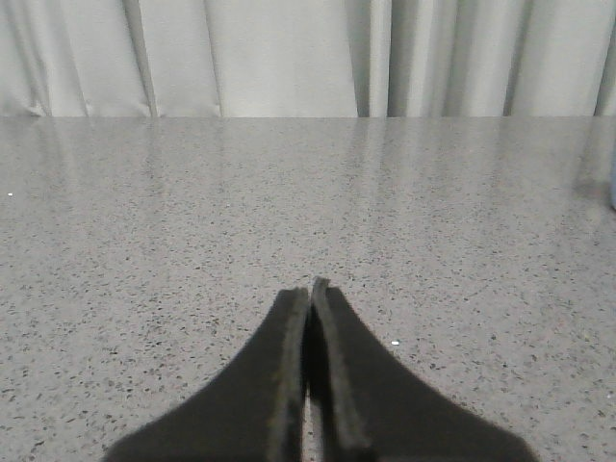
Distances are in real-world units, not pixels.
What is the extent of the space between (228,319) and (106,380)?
64 millimetres

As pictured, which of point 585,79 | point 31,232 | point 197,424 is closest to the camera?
point 197,424

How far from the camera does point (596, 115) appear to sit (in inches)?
28.45

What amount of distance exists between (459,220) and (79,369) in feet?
0.892

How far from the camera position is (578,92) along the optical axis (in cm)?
69.4

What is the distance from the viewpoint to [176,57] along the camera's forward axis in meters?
0.625

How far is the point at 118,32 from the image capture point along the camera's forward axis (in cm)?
60.7

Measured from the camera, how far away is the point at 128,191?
16.14 inches

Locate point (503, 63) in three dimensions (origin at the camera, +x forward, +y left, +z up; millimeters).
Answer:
(670, -274, 206)

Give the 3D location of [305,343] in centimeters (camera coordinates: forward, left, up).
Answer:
(10.2, 0.1, -2.9)

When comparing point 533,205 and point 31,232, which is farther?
point 533,205

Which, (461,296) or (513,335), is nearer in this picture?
(513,335)

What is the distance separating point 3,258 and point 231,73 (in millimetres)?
424

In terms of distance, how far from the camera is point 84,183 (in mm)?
426

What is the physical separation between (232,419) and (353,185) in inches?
14.73

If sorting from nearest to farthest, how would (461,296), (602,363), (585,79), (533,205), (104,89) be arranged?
(602,363) → (461,296) → (533,205) → (104,89) → (585,79)

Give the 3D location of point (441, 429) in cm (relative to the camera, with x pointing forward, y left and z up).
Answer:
(6.3, -1.8, -2.9)

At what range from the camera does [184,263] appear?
0.300m

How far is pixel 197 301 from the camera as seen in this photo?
26.2 cm

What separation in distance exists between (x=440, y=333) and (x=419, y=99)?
514 millimetres

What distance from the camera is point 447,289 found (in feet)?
0.909

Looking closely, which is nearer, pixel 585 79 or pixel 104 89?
pixel 104 89

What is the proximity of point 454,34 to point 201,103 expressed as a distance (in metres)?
0.376
